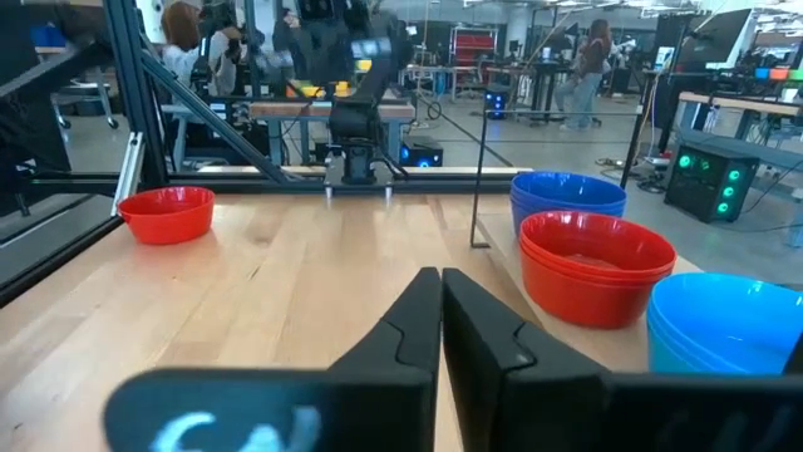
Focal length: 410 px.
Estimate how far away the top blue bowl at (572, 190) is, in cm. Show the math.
Real span ≈ 13.0 cm
Edges: (512, 182), (625, 198)
Span in the image = sqrt((625 - 512)^2 + (198 - 182)^2) = 114 px
Depth = focal length * real span / span in the image = 410 * 13.0 / 114 = 46.8 cm
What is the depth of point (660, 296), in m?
0.290
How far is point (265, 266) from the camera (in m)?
0.553
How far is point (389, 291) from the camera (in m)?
0.493
